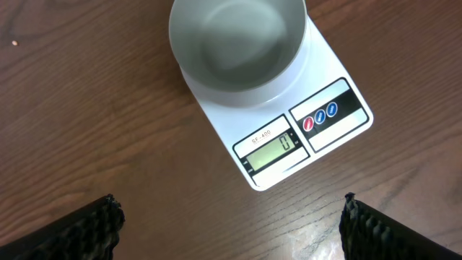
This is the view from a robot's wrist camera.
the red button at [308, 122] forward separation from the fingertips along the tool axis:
15.9 centimetres
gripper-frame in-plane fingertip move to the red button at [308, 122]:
right by 8.2 centimetres and down by 3.1 centimetres
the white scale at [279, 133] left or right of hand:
right
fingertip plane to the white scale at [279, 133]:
15.7 centimetres
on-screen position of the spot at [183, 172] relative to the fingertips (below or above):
above
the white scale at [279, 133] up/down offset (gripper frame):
down by 4.3 centimetres
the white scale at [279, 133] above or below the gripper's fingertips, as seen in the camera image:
above
